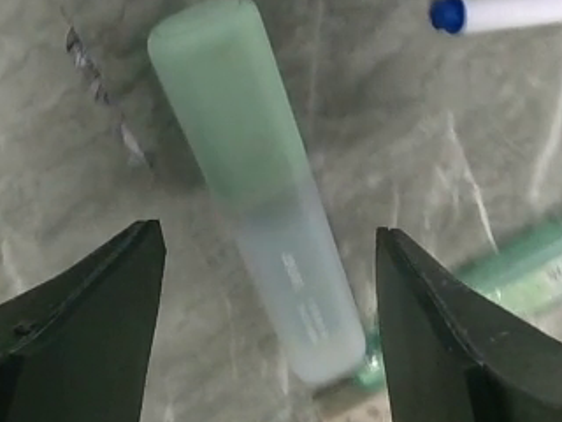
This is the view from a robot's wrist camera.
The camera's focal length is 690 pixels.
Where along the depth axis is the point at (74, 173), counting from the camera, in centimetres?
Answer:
It's roughly 15.7 centimetres from the lens.
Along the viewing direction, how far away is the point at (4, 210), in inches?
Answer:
6.1 inches.
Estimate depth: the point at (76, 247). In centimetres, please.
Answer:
Somewhere near 16.7 centimetres.
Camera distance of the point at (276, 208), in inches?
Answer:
Roughly 6.3 inches.
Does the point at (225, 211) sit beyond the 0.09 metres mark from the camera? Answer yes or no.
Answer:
Yes.
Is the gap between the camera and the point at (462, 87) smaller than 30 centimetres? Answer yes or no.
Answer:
Yes.
